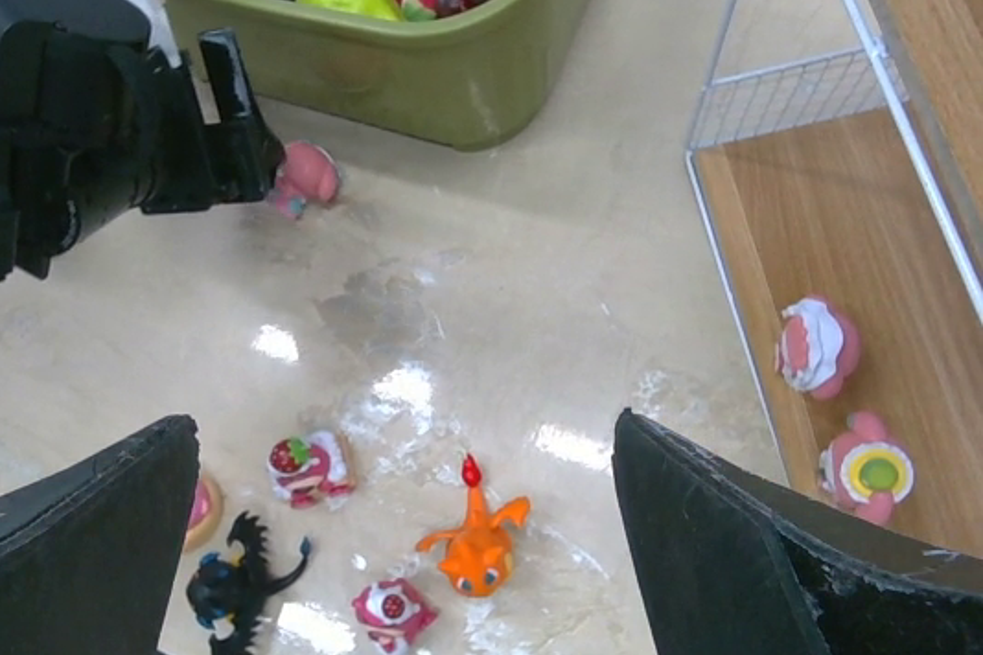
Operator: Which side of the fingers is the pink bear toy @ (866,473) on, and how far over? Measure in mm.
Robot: right by 237 millimeters
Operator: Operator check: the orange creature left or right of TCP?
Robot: right
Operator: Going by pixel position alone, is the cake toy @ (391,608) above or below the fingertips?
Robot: below
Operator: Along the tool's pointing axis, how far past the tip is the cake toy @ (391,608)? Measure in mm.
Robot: 64 millimeters
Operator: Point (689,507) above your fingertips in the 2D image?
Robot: no
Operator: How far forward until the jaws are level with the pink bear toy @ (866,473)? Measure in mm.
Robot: 102 millimeters
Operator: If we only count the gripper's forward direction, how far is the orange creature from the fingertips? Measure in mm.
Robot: 86 millimeters
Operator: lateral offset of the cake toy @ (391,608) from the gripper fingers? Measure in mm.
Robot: left by 8 millimeters
